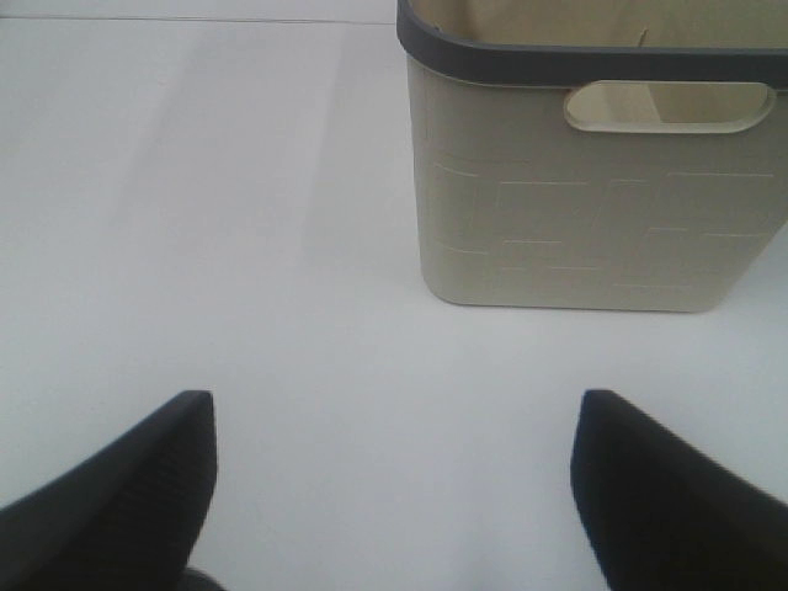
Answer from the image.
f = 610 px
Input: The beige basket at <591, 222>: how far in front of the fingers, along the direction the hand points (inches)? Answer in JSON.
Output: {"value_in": 9.3}
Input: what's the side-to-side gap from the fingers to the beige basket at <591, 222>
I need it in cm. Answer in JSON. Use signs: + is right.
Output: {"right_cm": 11.7}
